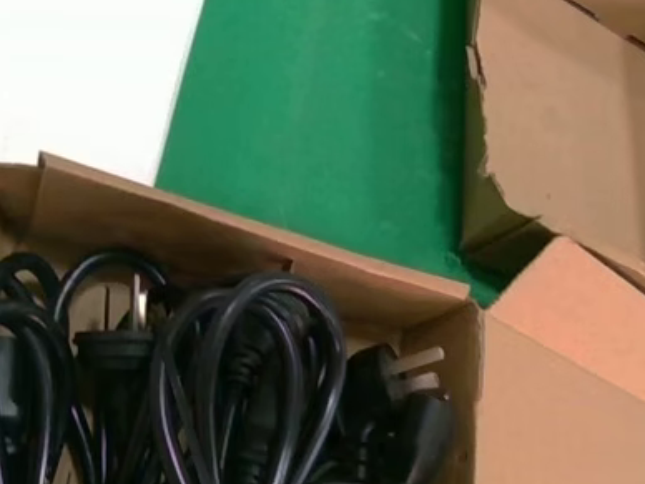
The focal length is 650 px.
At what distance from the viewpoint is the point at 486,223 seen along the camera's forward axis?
33.2cm

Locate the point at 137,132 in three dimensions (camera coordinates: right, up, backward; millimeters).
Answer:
(-85, 50, -297)

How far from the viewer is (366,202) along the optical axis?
0.342 meters

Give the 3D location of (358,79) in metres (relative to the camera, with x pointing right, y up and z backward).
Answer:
(0.019, 0.090, -0.372)

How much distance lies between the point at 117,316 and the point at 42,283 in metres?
0.032

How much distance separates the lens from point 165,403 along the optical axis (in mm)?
181

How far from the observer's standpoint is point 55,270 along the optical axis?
249 millimetres

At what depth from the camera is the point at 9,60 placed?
0.280 meters

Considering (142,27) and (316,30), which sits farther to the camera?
(316,30)

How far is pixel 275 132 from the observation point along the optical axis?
0.331 m

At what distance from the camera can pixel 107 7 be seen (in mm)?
314

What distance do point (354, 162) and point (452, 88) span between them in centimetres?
9.7

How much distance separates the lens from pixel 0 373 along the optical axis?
201 mm

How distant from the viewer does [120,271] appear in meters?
0.260

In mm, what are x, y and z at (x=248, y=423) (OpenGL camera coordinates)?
(-23, -57, -200)

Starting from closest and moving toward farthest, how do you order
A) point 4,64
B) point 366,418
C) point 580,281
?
1. point 366,418
2. point 4,64
3. point 580,281

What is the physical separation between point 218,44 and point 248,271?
0.135 m

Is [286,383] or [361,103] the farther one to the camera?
[361,103]

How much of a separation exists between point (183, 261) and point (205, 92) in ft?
0.330

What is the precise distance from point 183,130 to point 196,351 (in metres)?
0.145

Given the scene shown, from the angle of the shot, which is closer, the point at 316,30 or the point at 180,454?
the point at 180,454

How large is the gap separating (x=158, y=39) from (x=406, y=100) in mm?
143

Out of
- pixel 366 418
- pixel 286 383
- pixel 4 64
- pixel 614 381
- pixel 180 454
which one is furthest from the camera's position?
pixel 614 381
